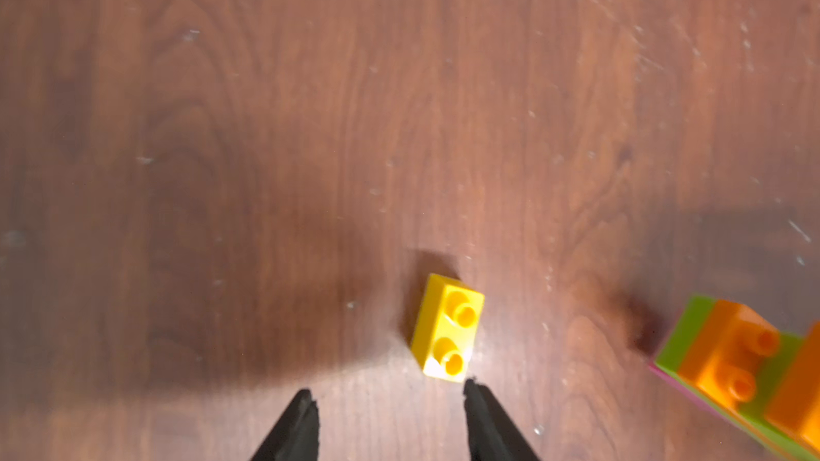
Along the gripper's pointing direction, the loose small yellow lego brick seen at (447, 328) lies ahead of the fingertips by 0.029 meters.
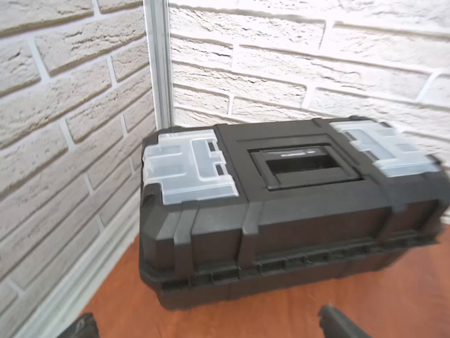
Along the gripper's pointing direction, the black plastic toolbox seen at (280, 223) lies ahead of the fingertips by 0.144 meters.
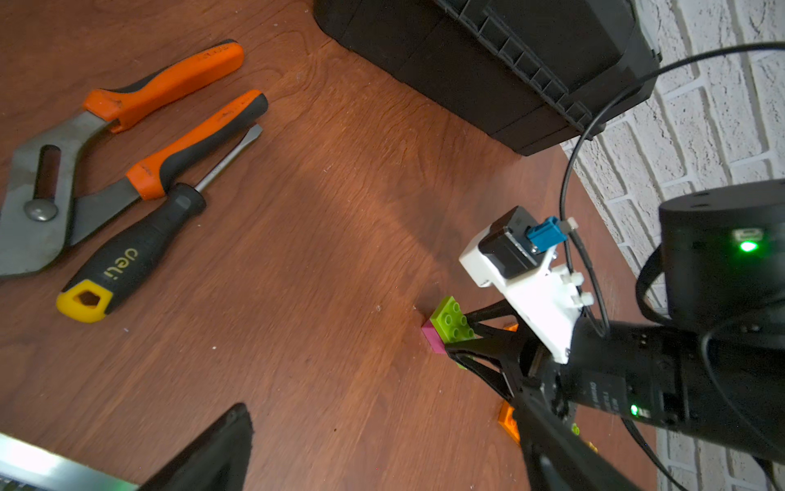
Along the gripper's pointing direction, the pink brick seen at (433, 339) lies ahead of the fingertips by 0.154 meters.
